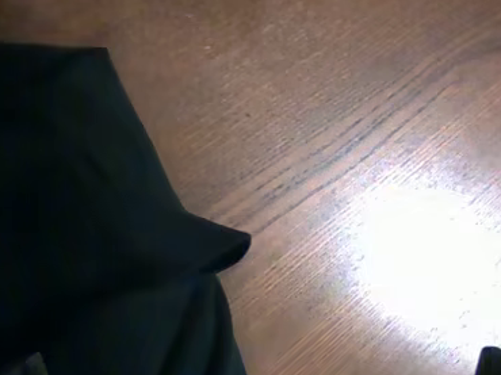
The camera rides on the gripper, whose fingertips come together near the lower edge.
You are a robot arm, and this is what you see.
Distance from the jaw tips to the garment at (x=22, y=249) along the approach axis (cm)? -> around 10.4cm
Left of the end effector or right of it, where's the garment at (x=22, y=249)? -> left
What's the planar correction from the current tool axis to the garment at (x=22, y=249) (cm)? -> 11.2cm left, 3.1cm down
